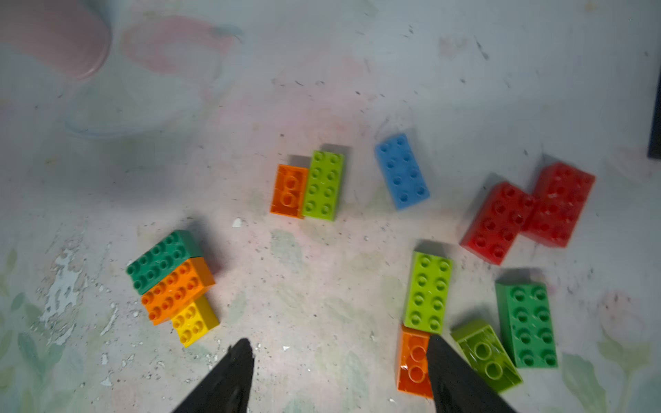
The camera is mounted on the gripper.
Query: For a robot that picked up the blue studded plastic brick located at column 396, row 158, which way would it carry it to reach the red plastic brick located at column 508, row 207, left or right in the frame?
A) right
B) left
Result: A) right
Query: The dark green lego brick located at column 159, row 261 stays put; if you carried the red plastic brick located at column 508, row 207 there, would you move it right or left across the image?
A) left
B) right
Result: A) left
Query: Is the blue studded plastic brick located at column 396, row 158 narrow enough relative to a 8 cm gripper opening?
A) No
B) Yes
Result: B) Yes
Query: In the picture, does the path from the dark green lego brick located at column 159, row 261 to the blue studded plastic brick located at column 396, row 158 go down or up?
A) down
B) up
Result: B) up
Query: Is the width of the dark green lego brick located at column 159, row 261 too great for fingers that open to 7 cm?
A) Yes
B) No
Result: B) No
